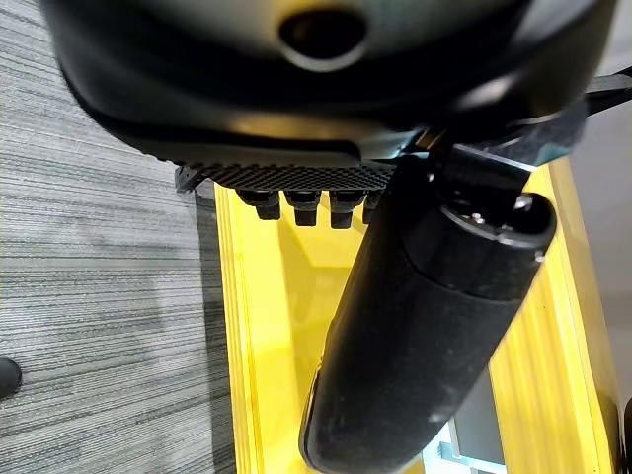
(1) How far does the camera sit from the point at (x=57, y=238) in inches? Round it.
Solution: 18
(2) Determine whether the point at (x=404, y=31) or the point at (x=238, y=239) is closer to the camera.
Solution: point at (x=404, y=31)
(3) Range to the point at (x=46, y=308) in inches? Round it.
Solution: 18
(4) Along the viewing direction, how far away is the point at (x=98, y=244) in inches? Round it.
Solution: 20
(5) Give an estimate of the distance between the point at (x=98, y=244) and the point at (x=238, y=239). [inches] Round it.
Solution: 10
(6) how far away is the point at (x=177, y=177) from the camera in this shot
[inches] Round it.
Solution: 24
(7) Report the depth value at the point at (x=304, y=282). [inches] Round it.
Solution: 21
